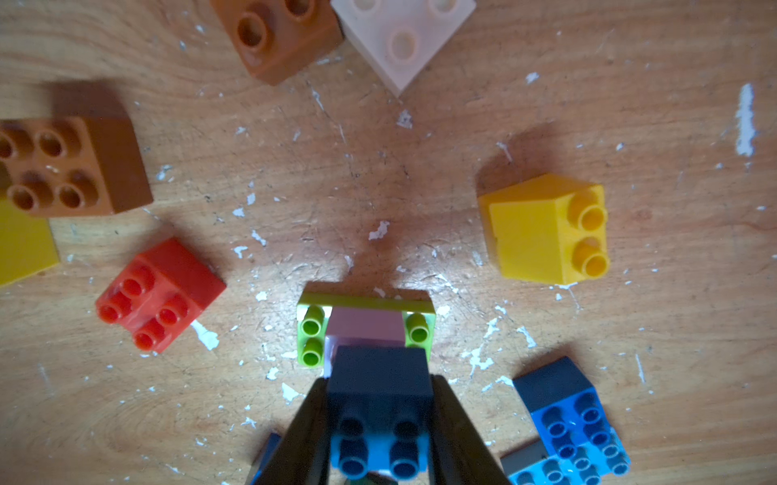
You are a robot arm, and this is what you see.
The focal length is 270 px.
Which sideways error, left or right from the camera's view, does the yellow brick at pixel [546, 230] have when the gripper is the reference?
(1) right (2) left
1
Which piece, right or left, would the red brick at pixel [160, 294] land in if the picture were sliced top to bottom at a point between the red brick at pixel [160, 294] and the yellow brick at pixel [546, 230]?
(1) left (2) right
1
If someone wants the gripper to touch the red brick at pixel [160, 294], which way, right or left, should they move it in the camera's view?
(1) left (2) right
1
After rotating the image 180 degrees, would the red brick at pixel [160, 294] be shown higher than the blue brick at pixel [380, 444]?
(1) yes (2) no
2
